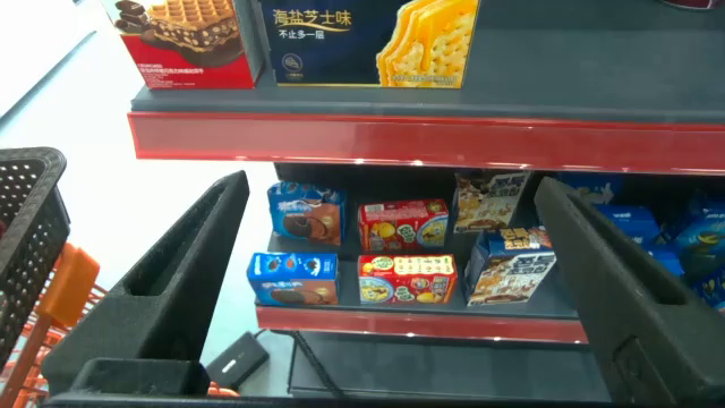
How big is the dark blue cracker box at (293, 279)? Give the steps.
Actual size ≈ 13.1 cm
Endpoints: (248, 279), (337, 279)
Size in the image = 337 - 248 = 89 px
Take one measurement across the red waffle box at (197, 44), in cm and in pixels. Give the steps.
Actual size ≈ 10.0 cm
Endpoints: (126, 44), (257, 44)
Size in the image = 257 - 126 = 131 px
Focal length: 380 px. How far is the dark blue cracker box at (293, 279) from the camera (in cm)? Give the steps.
Distance from the camera = focal length × actual size / size in the image = 380 × 13.1 / 89 = 55.9 cm
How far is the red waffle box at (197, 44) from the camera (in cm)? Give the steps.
Distance from the camera = focal length × actual size / size in the image = 380 × 10.0 / 131 = 29.0 cm
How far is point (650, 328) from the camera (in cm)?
7.5
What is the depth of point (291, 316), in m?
0.589
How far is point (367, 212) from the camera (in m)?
0.600
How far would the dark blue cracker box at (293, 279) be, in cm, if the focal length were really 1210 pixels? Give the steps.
Distance from the camera = focal length × actual size / size in the image = 1210 × 13.1 / 89 = 178.1 cm
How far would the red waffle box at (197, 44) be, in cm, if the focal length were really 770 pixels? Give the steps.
Distance from the camera = focal length × actual size / size in the image = 770 × 10.0 / 131 = 58.8 cm
